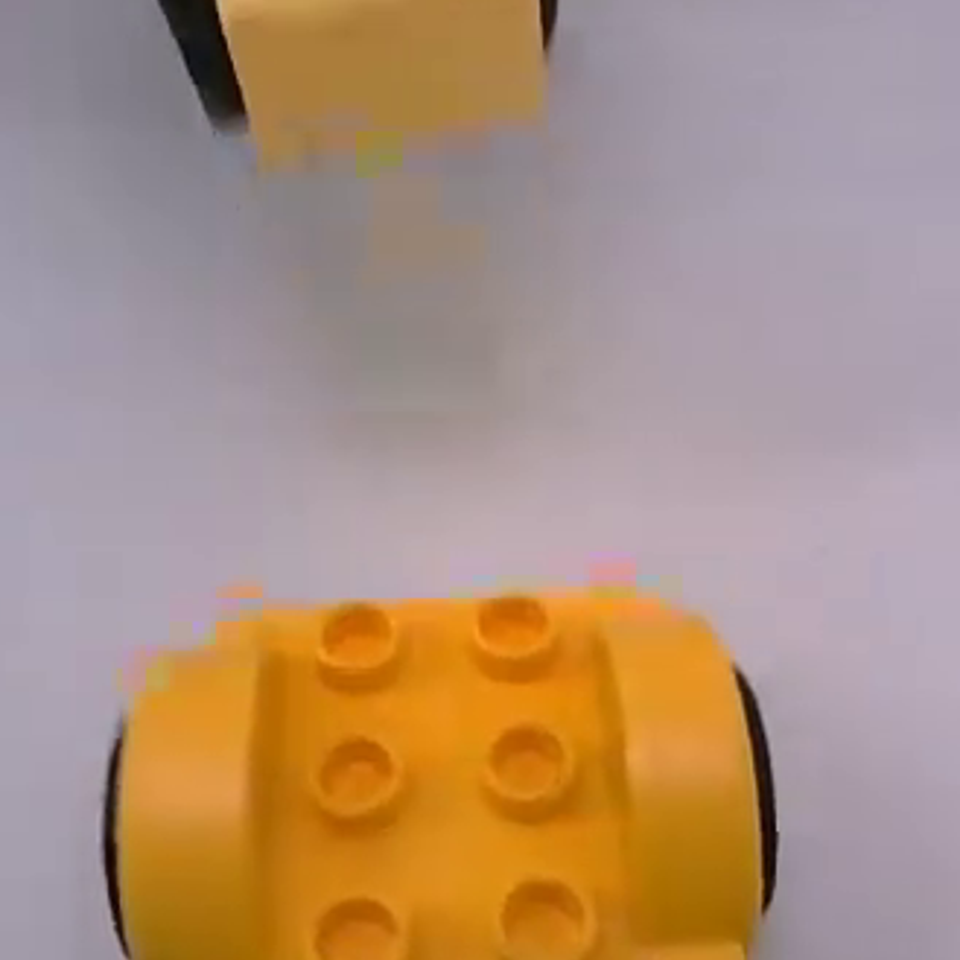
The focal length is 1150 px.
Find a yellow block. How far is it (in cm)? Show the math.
Position in the image: (383, 27)
Endpoints: (225, 34), (539, 5)
Span in pixels = √((539 − 225)² + (34 − 5)²) = 315 px
True span ≈ 3.2 cm
Distance = focal length × true span ÷ span in pixels = 1150 × 3.2 ÷ 315 = 11.7 cm
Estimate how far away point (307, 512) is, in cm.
16.4
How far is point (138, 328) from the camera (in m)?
0.190
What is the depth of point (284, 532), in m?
0.162
